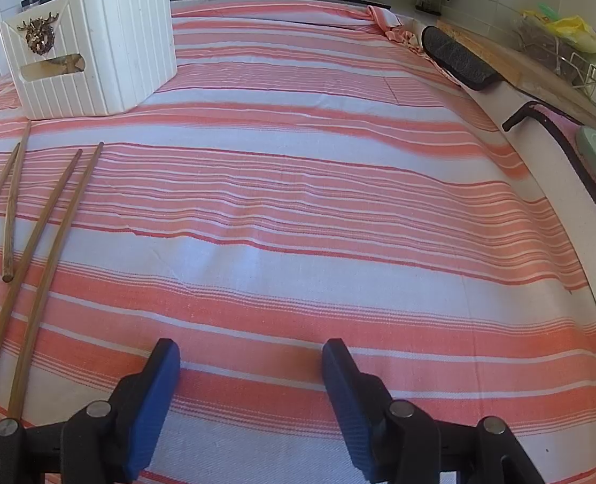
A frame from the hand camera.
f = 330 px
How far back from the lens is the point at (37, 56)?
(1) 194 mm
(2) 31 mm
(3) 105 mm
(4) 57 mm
1
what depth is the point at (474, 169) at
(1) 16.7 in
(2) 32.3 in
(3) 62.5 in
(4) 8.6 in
4
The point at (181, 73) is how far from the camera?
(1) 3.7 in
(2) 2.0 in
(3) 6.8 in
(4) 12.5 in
4
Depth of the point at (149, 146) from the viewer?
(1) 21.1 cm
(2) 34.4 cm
1
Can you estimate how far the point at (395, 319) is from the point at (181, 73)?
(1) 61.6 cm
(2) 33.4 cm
2
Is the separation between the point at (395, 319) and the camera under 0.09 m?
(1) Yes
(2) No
2
